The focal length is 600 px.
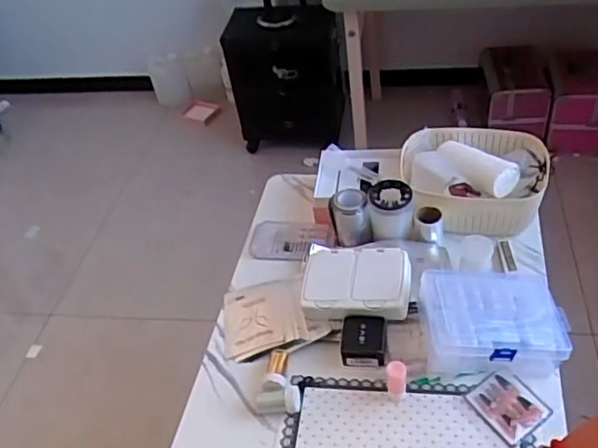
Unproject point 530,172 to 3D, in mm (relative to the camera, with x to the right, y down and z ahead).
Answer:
(338, -75, 845)

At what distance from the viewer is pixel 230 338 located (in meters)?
0.813

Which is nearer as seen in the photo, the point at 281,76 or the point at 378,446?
the point at 378,446

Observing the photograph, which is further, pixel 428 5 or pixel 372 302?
pixel 428 5

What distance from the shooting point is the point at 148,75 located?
2.665 meters

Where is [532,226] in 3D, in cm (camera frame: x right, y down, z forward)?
(33.4, 0.4, 83.3)

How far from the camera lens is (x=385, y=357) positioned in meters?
0.728

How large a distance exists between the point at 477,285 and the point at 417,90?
70.33 inches

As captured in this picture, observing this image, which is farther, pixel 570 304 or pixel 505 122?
pixel 505 122

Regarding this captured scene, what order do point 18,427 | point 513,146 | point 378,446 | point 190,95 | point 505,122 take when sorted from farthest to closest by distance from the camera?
point 190,95, point 505,122, point 18,427, point 513,146, point 378,446

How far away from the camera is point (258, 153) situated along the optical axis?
7.652ft

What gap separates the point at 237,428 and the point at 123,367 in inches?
38.74

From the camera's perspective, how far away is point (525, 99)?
1.944m

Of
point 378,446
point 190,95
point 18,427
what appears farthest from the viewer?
point 190,95

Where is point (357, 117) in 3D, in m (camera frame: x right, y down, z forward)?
(0.239, -0.433, 2.385)

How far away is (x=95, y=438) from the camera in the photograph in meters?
1.539

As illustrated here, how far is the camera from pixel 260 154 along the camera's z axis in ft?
7.654

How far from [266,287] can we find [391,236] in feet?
0.640

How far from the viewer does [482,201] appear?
0.799 meters

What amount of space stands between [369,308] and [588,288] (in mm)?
1198

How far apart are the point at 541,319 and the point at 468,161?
0.268m

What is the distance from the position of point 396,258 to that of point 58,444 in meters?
1.124

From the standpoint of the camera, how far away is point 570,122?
6.243 ft
